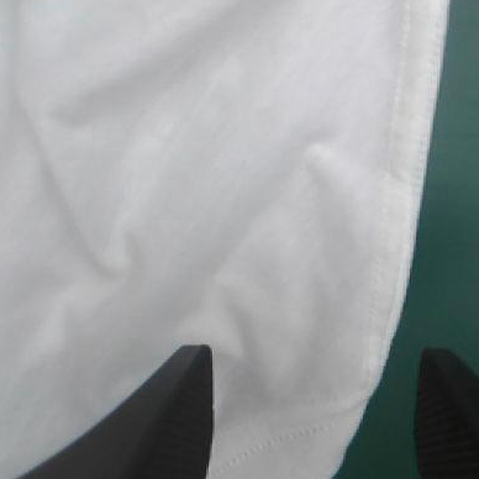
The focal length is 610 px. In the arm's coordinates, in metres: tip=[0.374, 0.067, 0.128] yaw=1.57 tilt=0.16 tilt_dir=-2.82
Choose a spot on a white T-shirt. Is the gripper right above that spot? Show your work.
White T-shirt: at (170, 153)
Spot straight below the gripper: (321, 315)
Offset right in the image ≈ -0.041 m
Offset up in the image ≈ 0.043 m
Image right, in the arm's axes = (cos(yaw), sin(yaw)) = (cos(1.57), sin(1.57)) = (0.001, 1.000)
Image up, in the arm's axes = (-sin(yaw), cos(yaw)) = (-1.000, 0.001)
Move = offset right * image right + offset up * image up = -0.041 * (0.001, 1.000) + 0.043 * (-1.000, 0.001) = (-0.043, -0.041) m
Target = tip + move = (0.374, 0.067) + (-0.043, -0.041) = (0.331, 0.026) m
Length of the move = sqrt((-0.043)^2 + (-0.041)^2) = 0.059 m
Lined up (within 0.02 m)? 0.059 >= 0.02, so no
